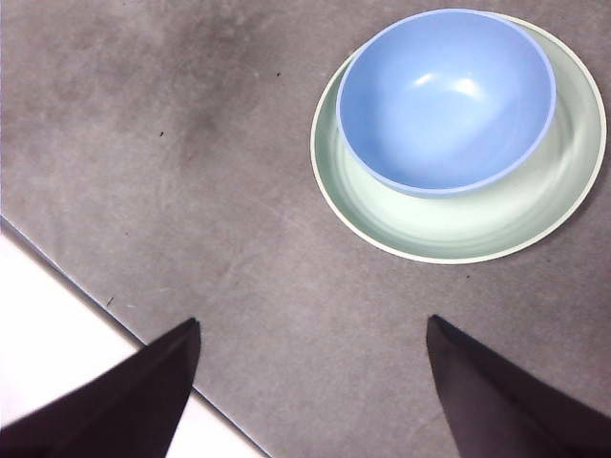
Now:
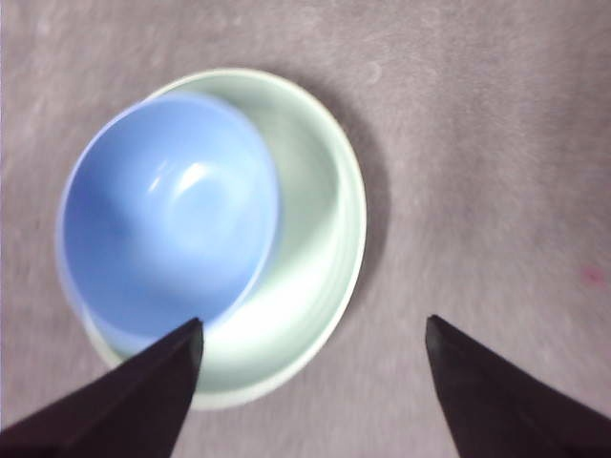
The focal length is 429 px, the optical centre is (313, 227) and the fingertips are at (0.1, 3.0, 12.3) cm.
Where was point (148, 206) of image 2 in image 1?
[400, 95]
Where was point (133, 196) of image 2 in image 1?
[393, 82]
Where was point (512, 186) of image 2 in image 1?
out of view
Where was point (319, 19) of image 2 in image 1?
[600, 16]
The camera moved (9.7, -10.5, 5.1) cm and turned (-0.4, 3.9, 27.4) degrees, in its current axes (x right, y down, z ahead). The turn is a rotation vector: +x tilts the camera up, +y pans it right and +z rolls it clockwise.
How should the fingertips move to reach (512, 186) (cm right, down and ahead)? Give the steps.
Same point in image 1: out of view, so can't triangulate
Depth by eye ≈ 24.1 cm
Right of the camera = (x - centre x) · depth / focal length = (512 - 313) · 24.1 / 429 = 11.2 cm
Down from the camera = (y - centre y) · depth / focal length = (186 - 227) · 24.1 / 429 = -2.3 cm
From the fingertips = (right, down, depth) - fingertips = (11.2, -2.3, 24.1) - (0.1, 3.0, 12.3) = (11.1, -5.3, 11.8) cm
Would closing now pinch that exact spot? no
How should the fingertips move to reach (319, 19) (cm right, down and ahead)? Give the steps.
Same point in image 1: (600, 16)
Lens distortion: small
Corrected for the turn = (600, 16) rotated by (0.4, -3.9, -27.4) degrees = (438, -79)
Disparity in x = 438 - 319 = 119 px
Pixels from centre = 438 - 313 = 125 px
Depth = (focal length · move right - pixels from centre · move ahead) / disparity = (429 · 9.7 - 125 · 5.1) / 119 = (4161.3 - 637.5) / 119 = 3523.8 / 119 = 29.6 cm
Right of the camera = (x - centre x) · depth / focal length = (319 - 313) · 29.6 / 429 = 0.4 cm
Down from the camera = (y - centre y) · depth / focal length = (19 - 227) · 29.6 / 429 = -14.4 cm
From the fingertips = (right, down, depth) - fingertips = (0.4, -14.4, 29.6) - (0.1, 3.0, 12.3) = (0.3, -17.4, 17.3) cm
Would closing now pinch that exact spot? no
